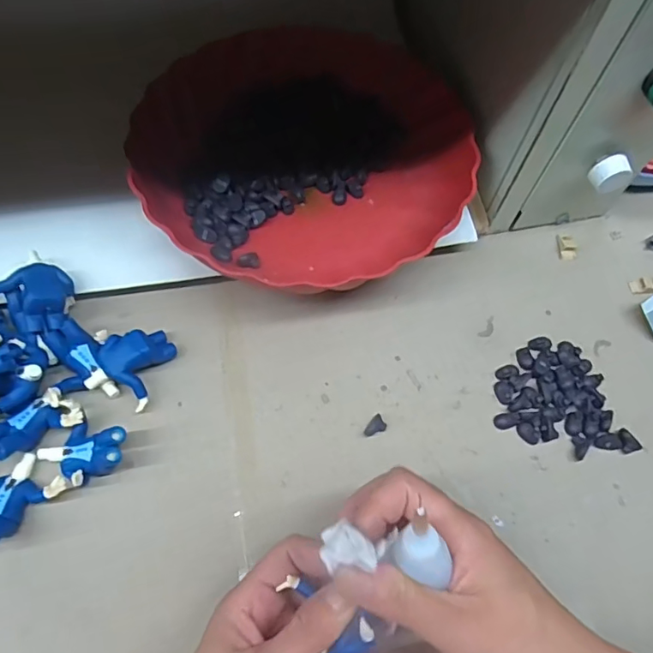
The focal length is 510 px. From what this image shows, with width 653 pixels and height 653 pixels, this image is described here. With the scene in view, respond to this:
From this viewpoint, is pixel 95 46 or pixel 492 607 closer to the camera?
pixel 492 607

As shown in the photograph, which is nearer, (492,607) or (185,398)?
(492,607)

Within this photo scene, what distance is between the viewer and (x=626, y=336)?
383mm

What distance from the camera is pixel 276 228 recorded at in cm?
38.9

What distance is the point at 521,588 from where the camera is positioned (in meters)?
0.229

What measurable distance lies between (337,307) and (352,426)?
0.300 feet

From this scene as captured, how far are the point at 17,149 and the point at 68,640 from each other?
48.5cm

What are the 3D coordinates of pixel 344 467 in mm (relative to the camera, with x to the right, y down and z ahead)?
(11, 91, 331)

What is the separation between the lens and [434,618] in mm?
219

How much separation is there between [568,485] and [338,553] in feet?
0.602

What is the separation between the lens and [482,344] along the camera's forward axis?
37.6 cm

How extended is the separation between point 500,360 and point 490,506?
0.103 metres

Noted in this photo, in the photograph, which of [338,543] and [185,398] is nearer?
[338,543]

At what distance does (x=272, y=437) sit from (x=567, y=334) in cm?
23.0

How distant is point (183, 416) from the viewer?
339 mm

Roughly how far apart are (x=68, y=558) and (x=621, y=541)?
337 mm

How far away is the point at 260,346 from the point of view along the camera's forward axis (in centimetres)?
36.4

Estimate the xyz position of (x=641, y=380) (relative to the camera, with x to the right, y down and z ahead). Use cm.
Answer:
(22.6, 3.9, 36.5)

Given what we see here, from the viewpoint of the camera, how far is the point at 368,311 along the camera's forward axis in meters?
0.381

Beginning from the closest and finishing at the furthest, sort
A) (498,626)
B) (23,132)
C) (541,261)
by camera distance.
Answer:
1. (498,626)
2. (541,261)
3. (23,132)

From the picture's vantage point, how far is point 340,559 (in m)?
0.227

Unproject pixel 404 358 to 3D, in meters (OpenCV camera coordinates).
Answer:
(0.056, 0.023, 0.366)

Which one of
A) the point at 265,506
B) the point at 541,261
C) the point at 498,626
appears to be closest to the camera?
the point at 498,626
